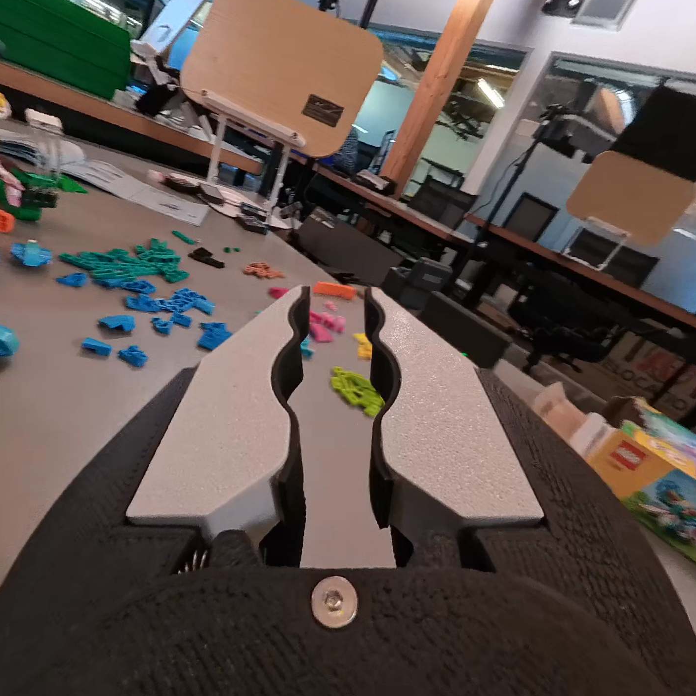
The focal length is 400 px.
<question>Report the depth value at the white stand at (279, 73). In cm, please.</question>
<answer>69.2 cm</answer>
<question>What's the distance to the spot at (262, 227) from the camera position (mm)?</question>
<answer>668 mm</answer>
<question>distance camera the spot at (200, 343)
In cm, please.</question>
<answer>30.1 cm</answer>
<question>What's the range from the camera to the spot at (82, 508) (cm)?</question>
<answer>6.6 cm</answer>
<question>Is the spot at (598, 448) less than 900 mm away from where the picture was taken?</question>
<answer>yes</answer>
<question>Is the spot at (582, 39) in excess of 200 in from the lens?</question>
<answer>no</answer>
